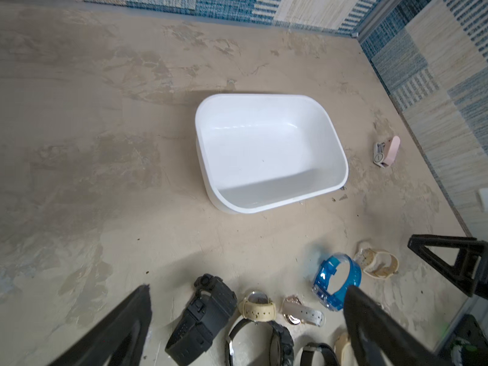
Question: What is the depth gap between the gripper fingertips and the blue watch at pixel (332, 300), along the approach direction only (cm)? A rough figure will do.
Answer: 11 cm forward.

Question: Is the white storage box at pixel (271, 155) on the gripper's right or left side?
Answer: My answer: right.

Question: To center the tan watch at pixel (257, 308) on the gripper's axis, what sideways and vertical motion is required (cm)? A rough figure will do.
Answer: Move the gripper 1 cm right and 14 cm down.

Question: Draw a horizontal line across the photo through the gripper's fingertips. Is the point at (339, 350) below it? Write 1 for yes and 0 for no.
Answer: 1.

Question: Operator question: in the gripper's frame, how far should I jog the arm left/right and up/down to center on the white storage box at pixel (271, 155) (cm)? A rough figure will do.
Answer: Move 4 cm right and 4 cm down.

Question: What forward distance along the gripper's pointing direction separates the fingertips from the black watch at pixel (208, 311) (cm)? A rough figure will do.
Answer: Approx. 6 cm.

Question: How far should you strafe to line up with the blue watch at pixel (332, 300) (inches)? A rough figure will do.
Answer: Close to 4 in right.

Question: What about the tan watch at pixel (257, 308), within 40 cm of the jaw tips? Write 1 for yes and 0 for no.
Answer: 1

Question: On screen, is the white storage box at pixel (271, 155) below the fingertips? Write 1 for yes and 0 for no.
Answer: 0.

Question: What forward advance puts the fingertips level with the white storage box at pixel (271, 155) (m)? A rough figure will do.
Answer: 0.28 m or so.

